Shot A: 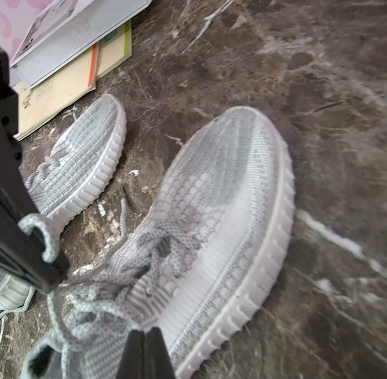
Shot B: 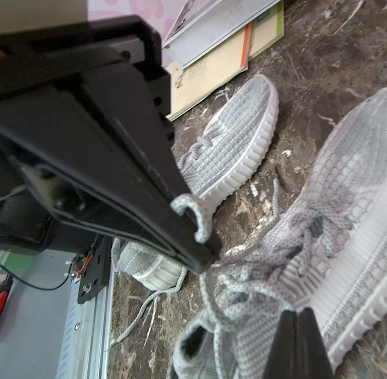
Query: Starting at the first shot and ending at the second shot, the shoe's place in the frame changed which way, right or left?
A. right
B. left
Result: A
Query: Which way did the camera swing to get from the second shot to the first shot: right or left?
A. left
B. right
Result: B
